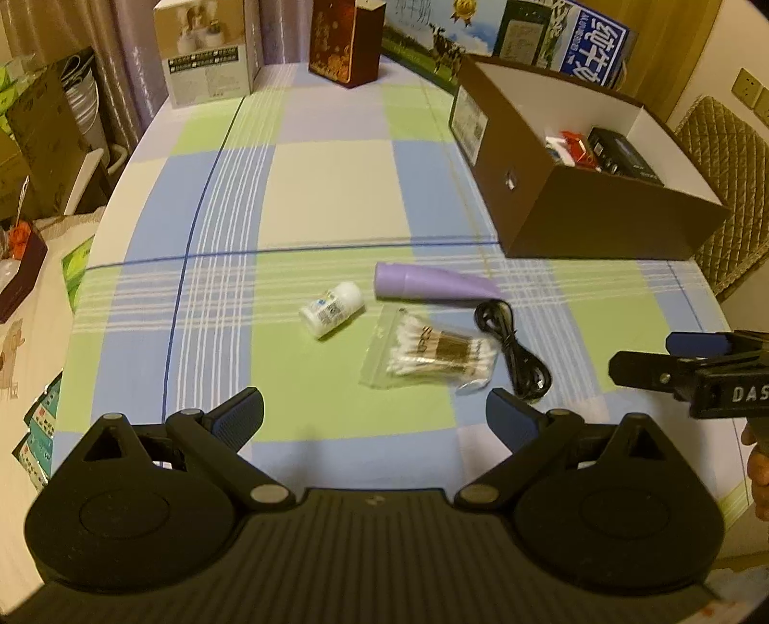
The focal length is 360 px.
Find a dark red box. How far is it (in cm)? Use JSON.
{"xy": [347, 41], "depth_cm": 42.4}
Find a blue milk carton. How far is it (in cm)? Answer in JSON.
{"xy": [593, 42], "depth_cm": 40.2}
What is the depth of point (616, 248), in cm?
33.8
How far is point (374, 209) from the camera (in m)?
0.359
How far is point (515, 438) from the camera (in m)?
0.109
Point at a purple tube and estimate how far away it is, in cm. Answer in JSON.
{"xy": [433, 285], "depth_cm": 29.1}
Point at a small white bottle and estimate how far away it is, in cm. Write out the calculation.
Location: (331, 308)
Edge pixels: (308, 325), (360, 291)
Size in the image = sqrt((360 - 308)^2 + (325 - 291)^2) = 62 px
True size: about 4.9 cm
Distance = focal length * true size / size in the image = 360 * 4.9 / 62 = 28.5 cm
